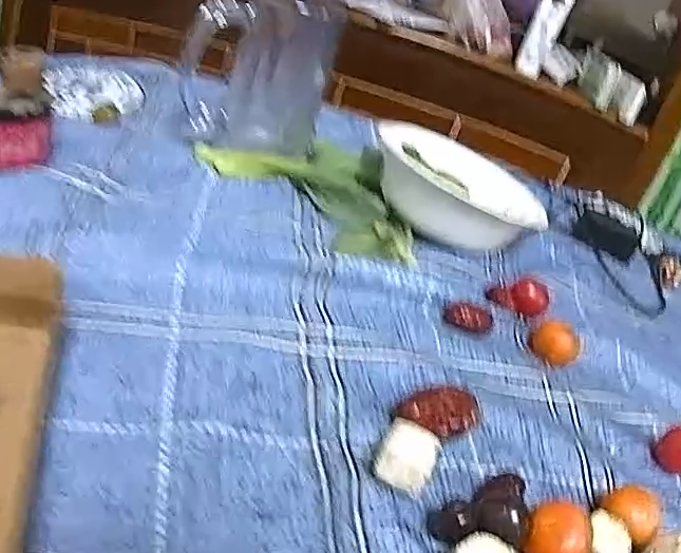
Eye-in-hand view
what is distance of the spot at (x=117, y=472) to the camera
Give it in mm.
Answer: 244 millimeters
between the spot at (x=175, y=383) and the spot at (x=451, y=20) which is further from camera
Answer: The spot at (x=451, y=20)
Depth to the spot at (x=62, y=113), please. Give it in mm.
Answer: 538 millimeters
depth of the spot at (x=316, y=538)
Give it in mm.
Answer: 244 millimeters
The spot at (x=494, y=328) or the spot at (x=366, y=40): which one is farther away from the camera?
Answer: The spot at (x=366, y=40)
